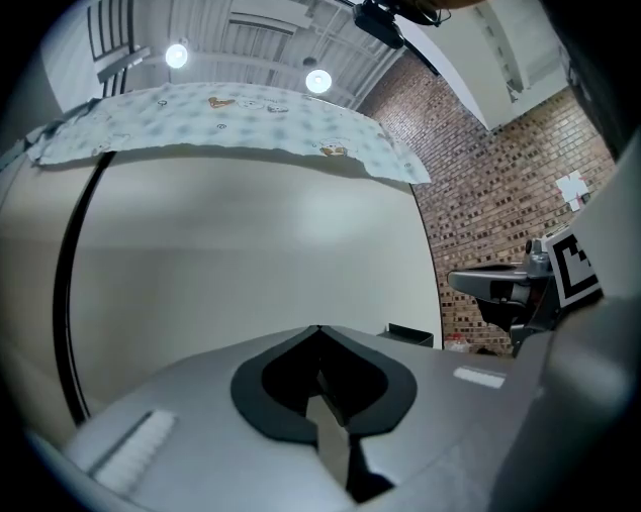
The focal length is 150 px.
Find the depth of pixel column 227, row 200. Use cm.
22.6 cm.

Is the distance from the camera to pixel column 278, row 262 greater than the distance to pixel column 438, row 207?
No.

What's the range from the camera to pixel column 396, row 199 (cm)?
39.6 cm.

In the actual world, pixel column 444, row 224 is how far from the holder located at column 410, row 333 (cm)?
230.8 cm.

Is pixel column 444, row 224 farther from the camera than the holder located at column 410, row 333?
Yes.

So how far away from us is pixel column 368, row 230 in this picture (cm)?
32.1 cm.

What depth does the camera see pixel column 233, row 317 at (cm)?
19.2 cm.

